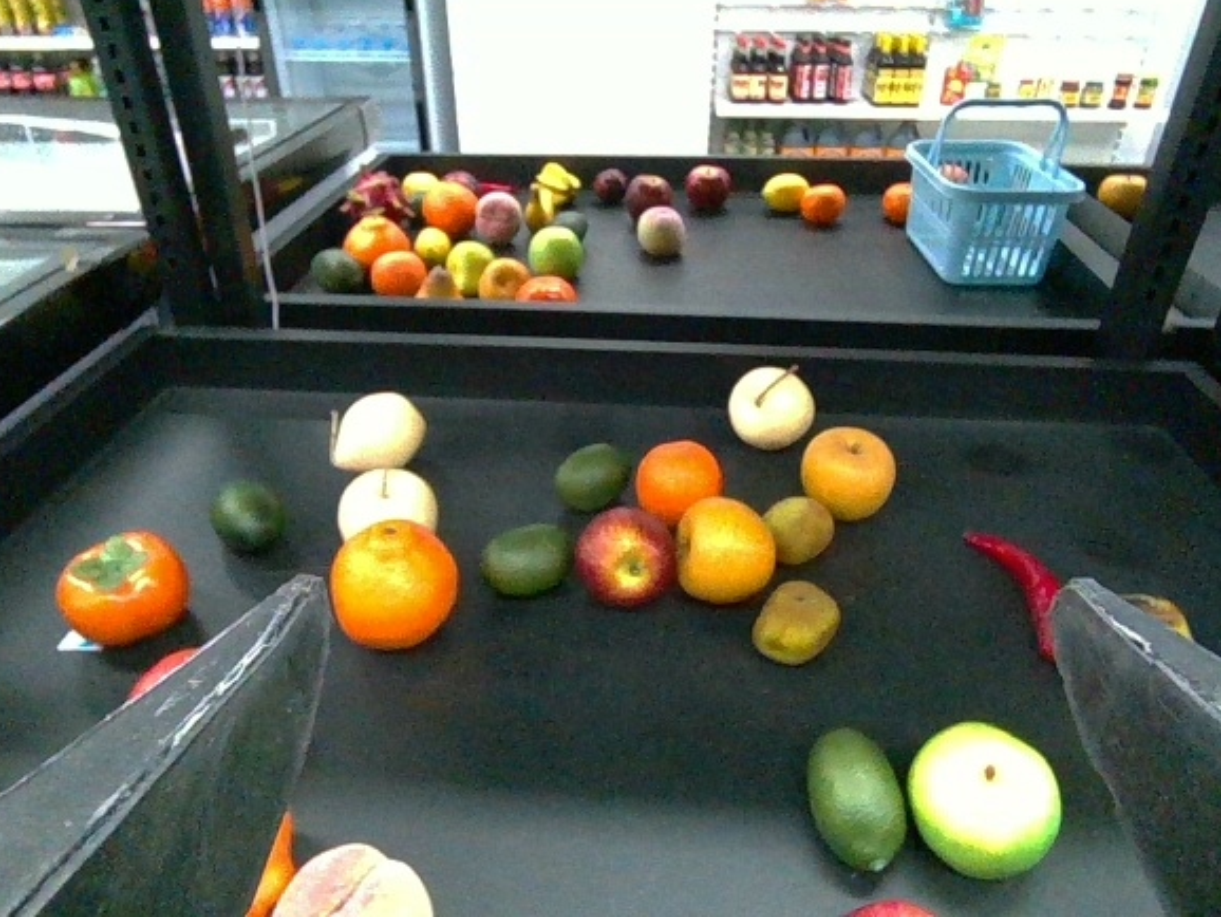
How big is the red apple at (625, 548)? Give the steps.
Real size ≈ 8.4 cm
Edge pixels: (625, 508), (625, 607)
Size in the image = 607 - 508 = 99 px
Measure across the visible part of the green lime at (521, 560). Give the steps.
Real size ≈ 7.4 cm
Edge pixels: (482, 560), (571, 560)
Size in the image = 571 - 482 = 89 px
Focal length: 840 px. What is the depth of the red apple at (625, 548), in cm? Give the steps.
Depth = focal length · real size / size in the image = 840 · 8.4 / 99 = 71.3 cm
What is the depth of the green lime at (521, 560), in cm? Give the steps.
Depth = focal length · real size / size in the image = 840 · 7.4 / 89 = 69.8 cm
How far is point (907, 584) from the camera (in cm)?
72.3
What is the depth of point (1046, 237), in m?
1.360
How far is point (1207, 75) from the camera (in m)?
0.806
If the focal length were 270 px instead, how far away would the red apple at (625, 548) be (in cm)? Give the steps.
Depth = focal length · real size / size in the image = 270 · 8.4 / 99 = 22.9 cm
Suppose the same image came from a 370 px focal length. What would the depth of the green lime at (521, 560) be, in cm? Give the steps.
Depth = focal length · real size / size in the image = 370 · 7.4 / 89 = 30.8 cm
